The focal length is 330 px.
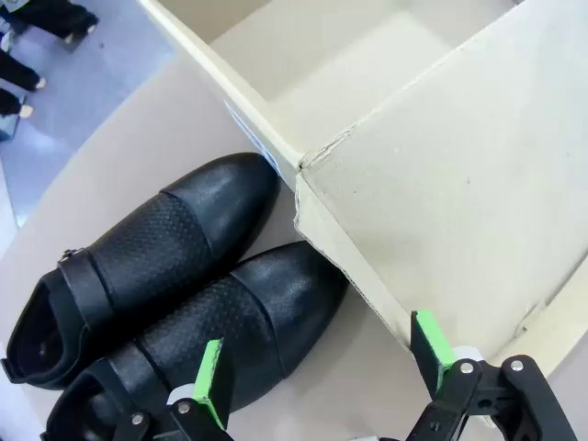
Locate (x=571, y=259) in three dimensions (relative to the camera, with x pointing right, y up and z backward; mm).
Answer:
(221, -17, -207)

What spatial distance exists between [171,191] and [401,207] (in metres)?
0.169

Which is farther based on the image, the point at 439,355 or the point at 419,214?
the point at 419,214

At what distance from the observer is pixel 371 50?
260mm

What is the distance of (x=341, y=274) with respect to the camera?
0.753 ft

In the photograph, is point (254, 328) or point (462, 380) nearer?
point (462, 380)

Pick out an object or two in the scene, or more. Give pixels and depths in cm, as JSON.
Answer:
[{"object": "shoes", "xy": [165, 248], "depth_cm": 21.3}]

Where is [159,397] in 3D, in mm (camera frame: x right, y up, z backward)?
(-86, -96, -174)

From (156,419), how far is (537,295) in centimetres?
25.9

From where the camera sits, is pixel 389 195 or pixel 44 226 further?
pixel 44 226

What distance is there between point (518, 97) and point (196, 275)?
231mm

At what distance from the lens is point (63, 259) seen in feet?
0.632

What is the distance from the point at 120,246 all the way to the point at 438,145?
0.672ft

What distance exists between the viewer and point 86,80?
139.8 cm

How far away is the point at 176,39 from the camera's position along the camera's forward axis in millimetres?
160

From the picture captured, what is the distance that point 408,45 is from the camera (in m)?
0.256

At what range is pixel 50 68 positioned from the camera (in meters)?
1.476

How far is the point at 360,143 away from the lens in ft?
0.450
